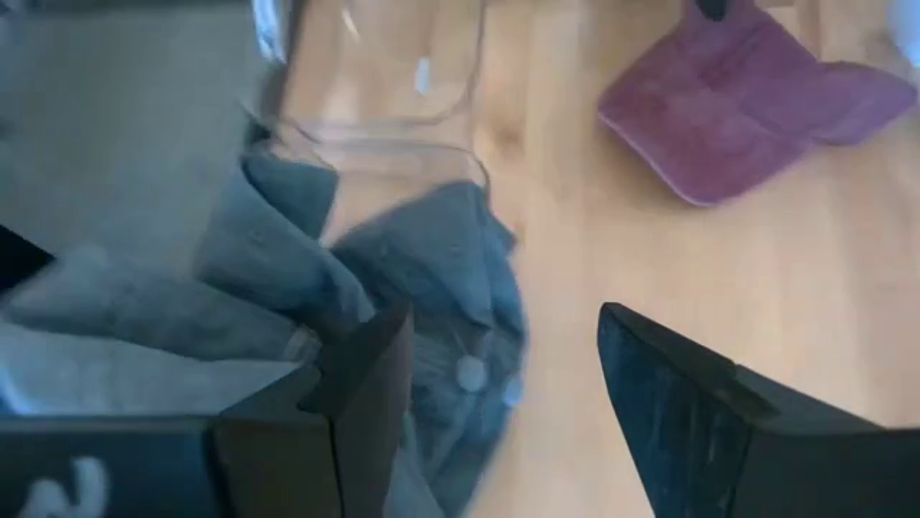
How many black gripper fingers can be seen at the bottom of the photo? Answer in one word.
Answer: Two
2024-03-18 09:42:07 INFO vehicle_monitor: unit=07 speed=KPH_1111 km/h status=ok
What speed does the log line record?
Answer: KPH_1111 km/h
is the spot at column 433, row 245 left of the jaws
Return a boolean.
Answer: true
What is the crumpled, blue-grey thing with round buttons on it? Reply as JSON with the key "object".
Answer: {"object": "cloth garment"}
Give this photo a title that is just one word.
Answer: Workbench
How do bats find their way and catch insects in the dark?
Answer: Many bats make high-pitched sounds and listen for the echoes, which is called echolocation.
